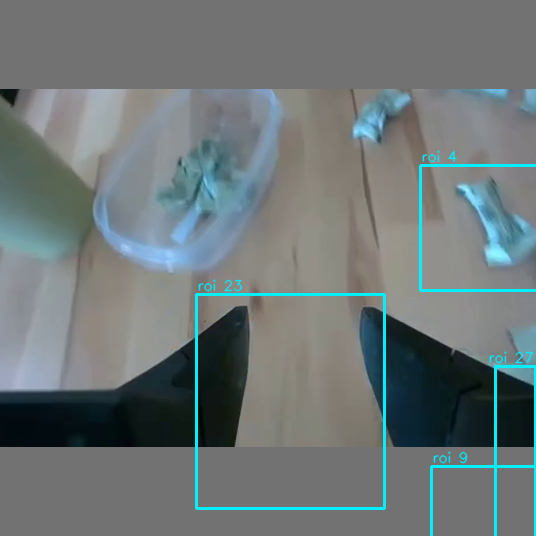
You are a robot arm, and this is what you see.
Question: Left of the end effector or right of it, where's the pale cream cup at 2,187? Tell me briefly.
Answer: Looks like left.

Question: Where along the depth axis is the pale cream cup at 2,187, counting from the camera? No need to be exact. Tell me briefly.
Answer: Estimated at 21 cm.

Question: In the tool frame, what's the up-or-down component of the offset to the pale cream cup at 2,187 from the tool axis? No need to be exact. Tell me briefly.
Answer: Roughly 3 cm up.

